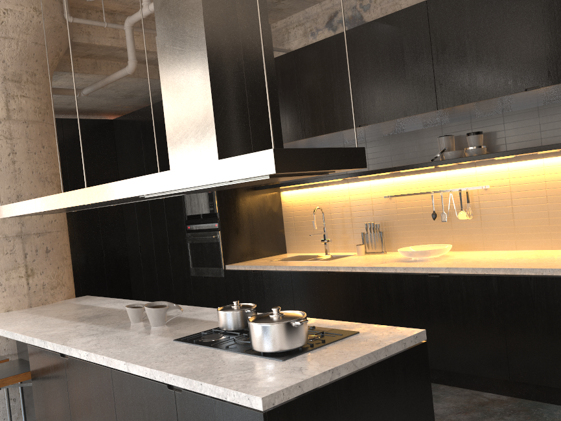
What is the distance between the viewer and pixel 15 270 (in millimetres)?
4667

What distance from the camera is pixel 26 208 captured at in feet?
12.8

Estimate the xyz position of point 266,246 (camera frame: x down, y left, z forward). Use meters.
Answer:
(0.44, 0.17, 7.01)

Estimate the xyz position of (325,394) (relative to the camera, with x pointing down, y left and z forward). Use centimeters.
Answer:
(68, -17, 213)

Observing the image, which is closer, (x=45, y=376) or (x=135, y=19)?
(x=45, y=376)

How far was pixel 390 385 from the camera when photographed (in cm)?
240

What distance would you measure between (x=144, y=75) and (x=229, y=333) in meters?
4.37

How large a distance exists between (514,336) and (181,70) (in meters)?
3.04

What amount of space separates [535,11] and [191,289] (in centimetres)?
484

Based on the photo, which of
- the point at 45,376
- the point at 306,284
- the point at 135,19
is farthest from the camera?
the point at 306,284

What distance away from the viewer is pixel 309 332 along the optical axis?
9.11 feet

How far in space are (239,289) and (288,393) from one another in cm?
440

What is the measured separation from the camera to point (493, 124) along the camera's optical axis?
5.15 meters

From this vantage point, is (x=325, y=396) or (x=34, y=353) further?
(x=34, y=353)

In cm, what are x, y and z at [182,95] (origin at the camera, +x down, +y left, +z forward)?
(-52, 44, 259)

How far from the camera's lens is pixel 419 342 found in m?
2.56

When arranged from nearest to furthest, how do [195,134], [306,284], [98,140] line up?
[195,134] → [306,284] → [98,140]

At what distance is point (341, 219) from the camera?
6.54m

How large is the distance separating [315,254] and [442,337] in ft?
7.70

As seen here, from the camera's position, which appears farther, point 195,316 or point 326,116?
point 326,116

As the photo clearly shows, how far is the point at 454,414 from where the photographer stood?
4.00 m

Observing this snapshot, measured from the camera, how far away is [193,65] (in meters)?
2.51

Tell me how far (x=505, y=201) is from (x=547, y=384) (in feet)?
5.70
